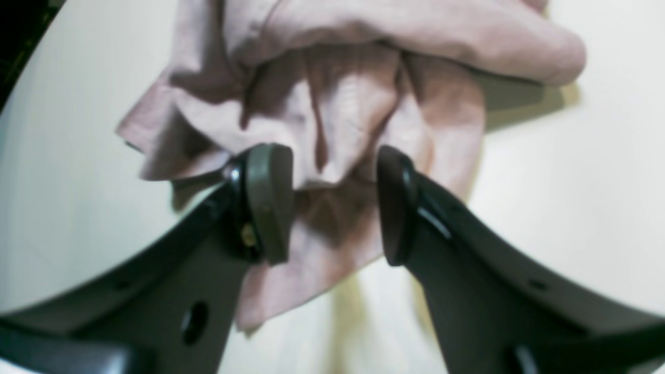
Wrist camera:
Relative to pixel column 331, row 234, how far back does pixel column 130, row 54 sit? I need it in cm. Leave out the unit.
12.1
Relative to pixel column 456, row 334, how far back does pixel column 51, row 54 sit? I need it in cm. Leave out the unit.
26.2
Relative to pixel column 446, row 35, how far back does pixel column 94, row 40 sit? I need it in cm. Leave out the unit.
17.6
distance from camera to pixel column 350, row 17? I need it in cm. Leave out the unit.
13.9
